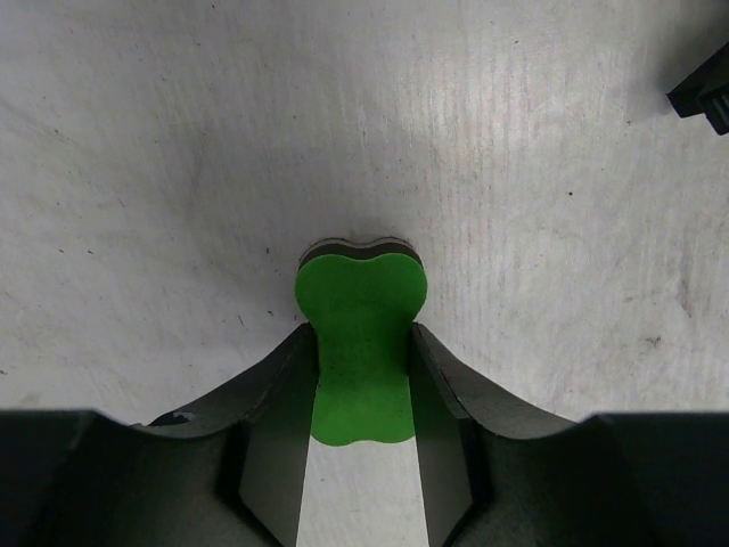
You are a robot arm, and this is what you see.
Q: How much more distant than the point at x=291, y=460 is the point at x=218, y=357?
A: 60 millimeters.
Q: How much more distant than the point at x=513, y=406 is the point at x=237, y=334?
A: 75 millimeters.
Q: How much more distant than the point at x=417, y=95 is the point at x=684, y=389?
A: 48 millimeters.
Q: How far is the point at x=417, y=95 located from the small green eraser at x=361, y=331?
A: 69 millimeters.
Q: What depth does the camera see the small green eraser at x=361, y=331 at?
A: 135 millimeters.
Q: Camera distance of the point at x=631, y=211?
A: 141 millimeters.
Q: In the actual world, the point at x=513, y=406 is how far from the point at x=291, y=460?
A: 50 millimeters.
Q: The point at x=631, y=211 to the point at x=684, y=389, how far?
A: 81 millimeters.
